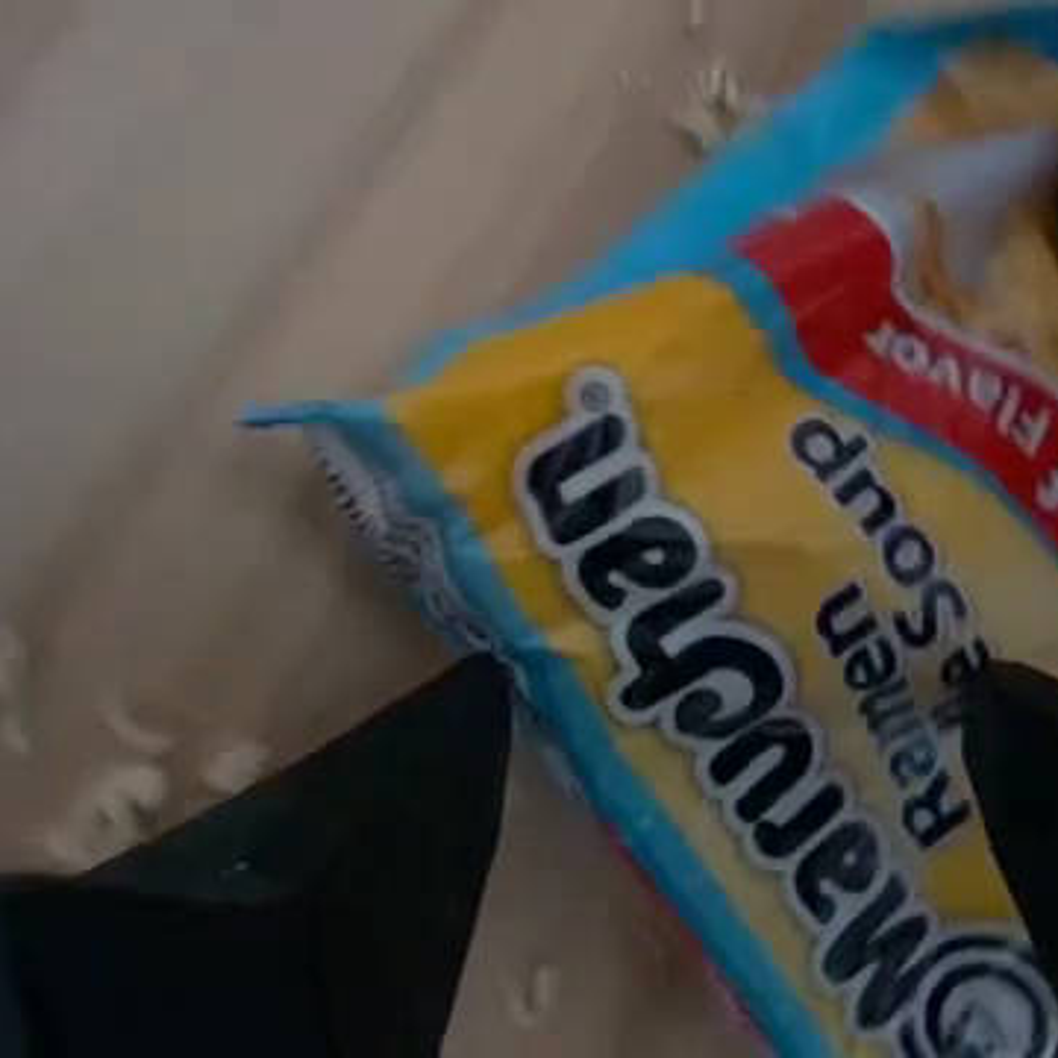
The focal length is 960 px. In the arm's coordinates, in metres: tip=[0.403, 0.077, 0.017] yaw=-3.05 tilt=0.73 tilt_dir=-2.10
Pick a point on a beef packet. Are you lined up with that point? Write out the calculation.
Beef packet: at (891, 562)
Going straight down, the gripper lands at: (750, 705)
Offset right in the image ≈ 0.006 m
Offset up in the image ≈ 0.013 m
Image right, in the arm's axes = (cos(yaw), sin(yaw)) = (cos(-3.05), sin(-3.05)) = (-0.996, -0.091)
Image up, in the arm's axes = (-sin(yaw), cos(yaw)) = (0.091, -0.996)
Move = offset right × image right + offset up × image up = 0.006 × (-0.996, -0.091) + 0.013 × (0.091, -0.996) = (-0.005, -0.013) m
New position = tip + move = (0.403, 0.077) + (-0.005, -0.013) = (0.398, 0.064) m
Distance to move = √((-0.005)² + (-0.013)²) = 0.014 m
Lined up (within 0.02 m)? 0.014 < 0.02, so yes
